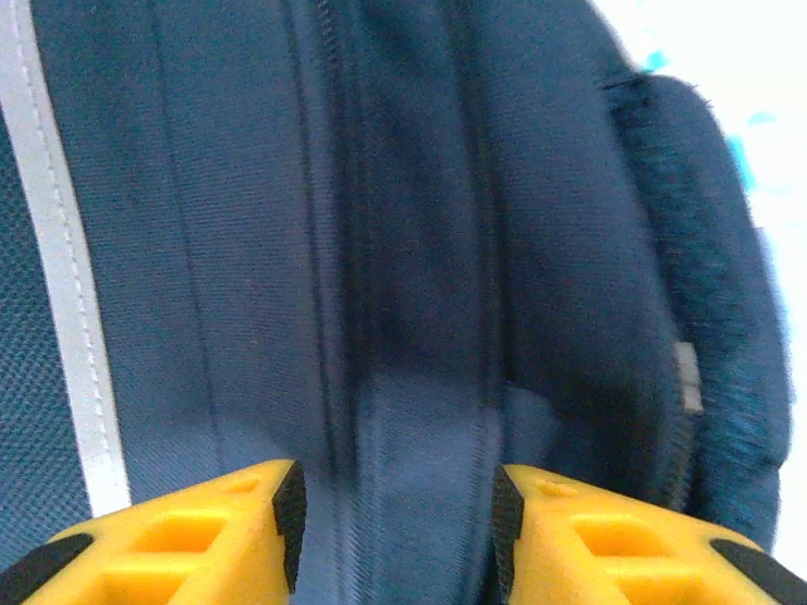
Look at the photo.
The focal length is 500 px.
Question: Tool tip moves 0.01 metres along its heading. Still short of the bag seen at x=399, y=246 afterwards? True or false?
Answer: true

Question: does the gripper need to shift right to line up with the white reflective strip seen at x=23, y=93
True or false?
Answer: false

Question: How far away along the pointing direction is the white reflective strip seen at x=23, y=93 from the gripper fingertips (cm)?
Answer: About 2.8 centimetres along the axis.

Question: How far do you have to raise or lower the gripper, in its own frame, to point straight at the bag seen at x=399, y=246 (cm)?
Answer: Go 3.9 centimetres up.

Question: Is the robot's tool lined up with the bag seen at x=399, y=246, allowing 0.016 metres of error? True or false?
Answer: false

